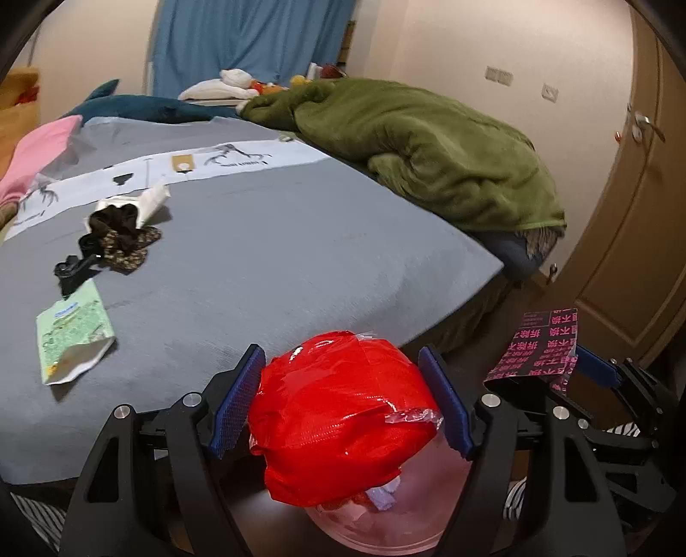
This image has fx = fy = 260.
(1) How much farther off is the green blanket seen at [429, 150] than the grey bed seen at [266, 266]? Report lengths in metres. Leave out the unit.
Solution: 0.121
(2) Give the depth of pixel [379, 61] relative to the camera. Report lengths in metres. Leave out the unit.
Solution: 1.432
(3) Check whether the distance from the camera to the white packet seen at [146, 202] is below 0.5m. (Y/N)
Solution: Y
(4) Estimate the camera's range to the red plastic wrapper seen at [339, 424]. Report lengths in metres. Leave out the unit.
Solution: 0.074
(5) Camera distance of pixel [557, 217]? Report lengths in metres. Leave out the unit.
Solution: 0.406
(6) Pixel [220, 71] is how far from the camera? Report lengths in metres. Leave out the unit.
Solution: 1.388
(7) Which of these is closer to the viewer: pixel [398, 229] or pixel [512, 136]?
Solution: pixel [398, 229]
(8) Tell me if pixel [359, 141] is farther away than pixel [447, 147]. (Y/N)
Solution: Y
